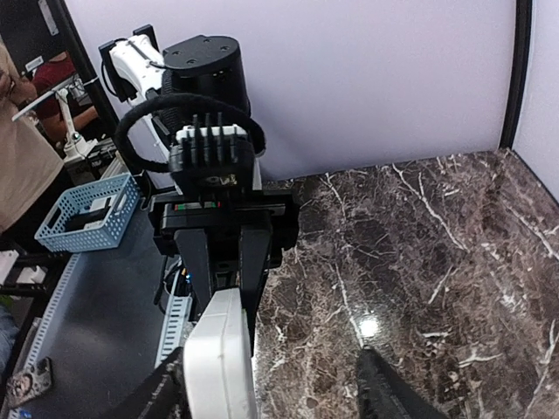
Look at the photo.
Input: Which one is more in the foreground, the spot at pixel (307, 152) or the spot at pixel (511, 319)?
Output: The spot at pixel (511, 319)
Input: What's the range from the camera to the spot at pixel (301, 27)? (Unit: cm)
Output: 51.2 centimeters
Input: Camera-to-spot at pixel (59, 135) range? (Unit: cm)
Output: 114.9 centimeters
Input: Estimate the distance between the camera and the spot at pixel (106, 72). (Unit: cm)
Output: 43.4 centimeters
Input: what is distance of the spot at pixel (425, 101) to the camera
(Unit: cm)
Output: 60.3 centimeters
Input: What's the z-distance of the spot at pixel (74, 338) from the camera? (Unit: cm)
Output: 49.3 centimeters
